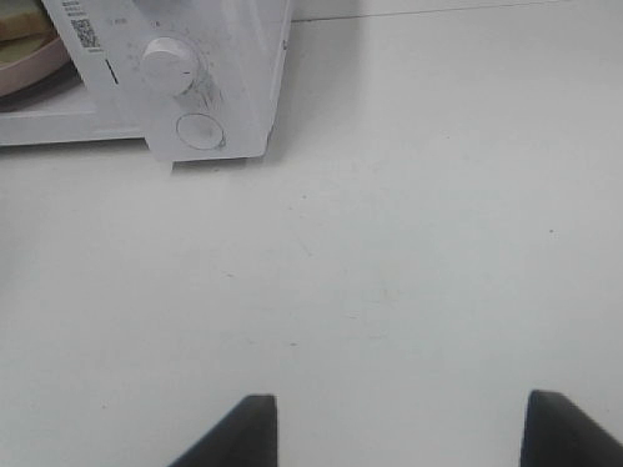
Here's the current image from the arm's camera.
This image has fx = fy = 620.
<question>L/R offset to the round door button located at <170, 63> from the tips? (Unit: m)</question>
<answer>0.151 m left.</answer>
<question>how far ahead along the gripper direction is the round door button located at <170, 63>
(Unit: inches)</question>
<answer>~14.2 in.</answer>
